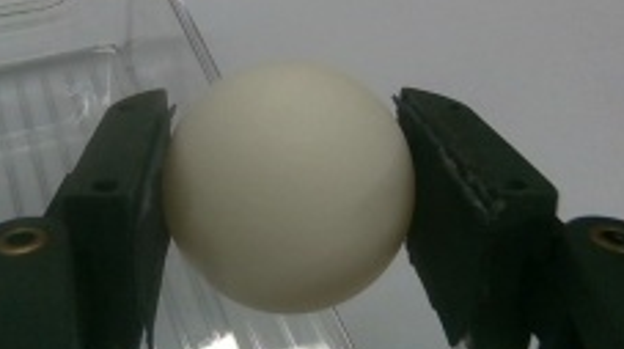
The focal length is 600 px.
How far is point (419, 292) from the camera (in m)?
0.212
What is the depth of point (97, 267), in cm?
7.5
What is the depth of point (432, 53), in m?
0.289
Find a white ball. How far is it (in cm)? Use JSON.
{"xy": [287, 163], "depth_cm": 7.3}
